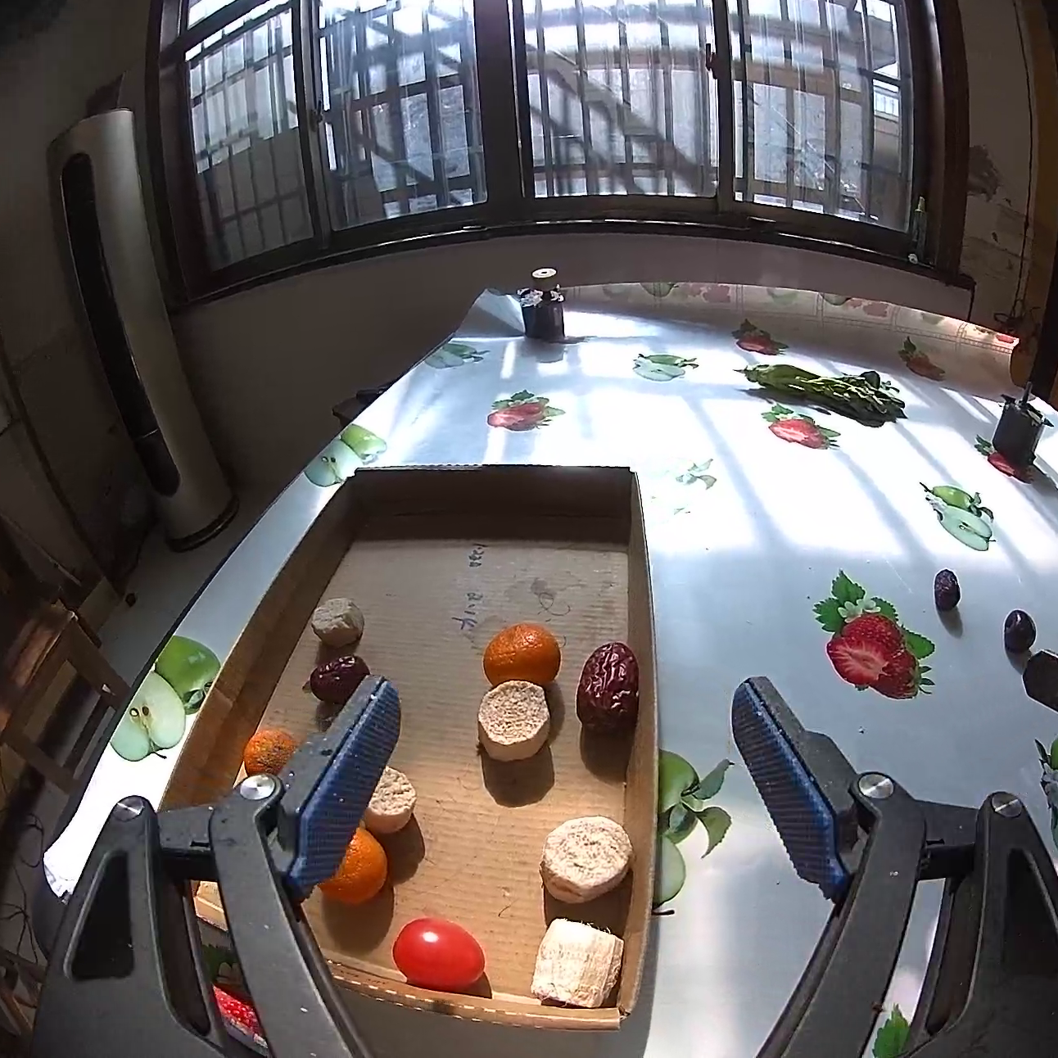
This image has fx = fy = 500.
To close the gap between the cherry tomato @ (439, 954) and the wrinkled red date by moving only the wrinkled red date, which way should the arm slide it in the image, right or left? left
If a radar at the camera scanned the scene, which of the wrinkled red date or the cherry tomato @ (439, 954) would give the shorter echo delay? the cherry tomato
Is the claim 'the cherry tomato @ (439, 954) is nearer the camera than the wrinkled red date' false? no
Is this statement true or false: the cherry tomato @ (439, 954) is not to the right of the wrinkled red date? true
